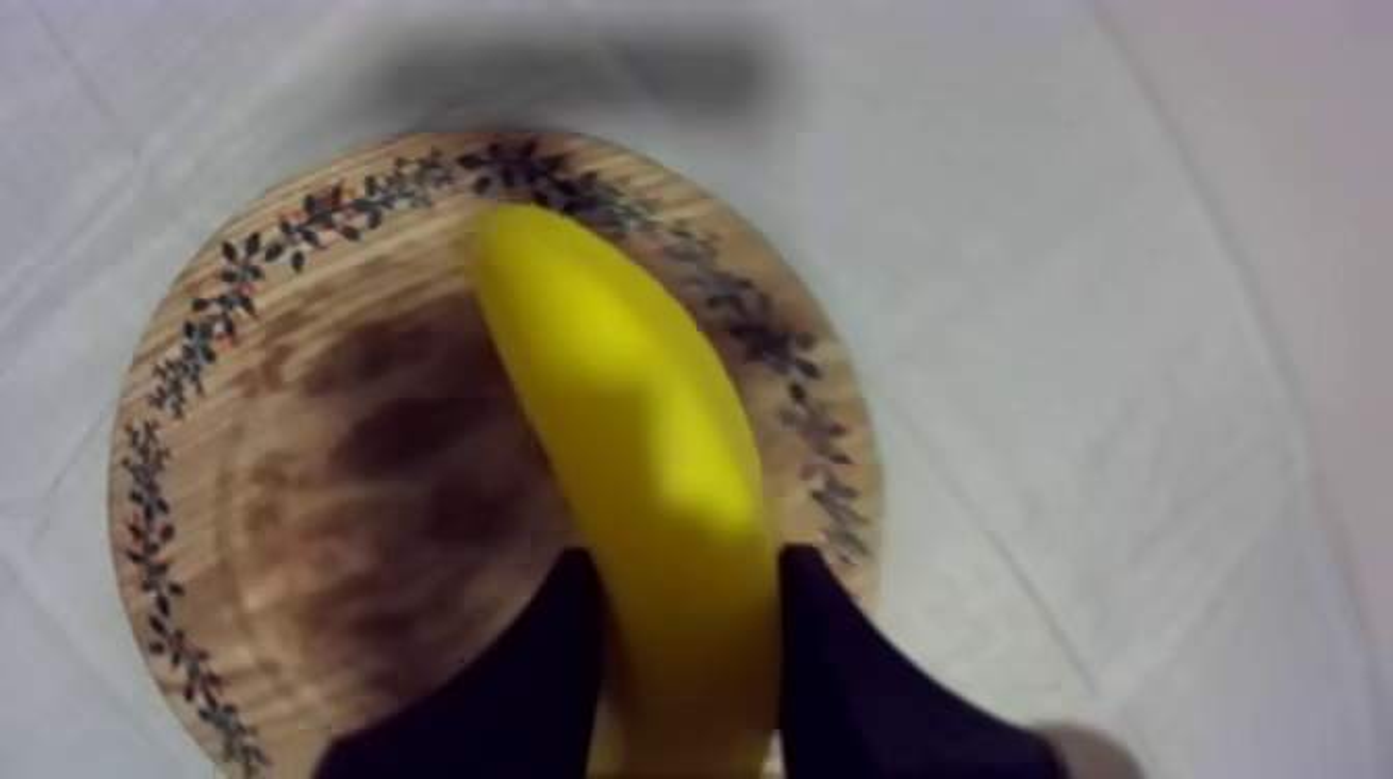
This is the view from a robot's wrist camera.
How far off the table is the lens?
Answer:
It's 11.6 inches up.
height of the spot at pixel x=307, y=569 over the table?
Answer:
It's 0.0 inches up.
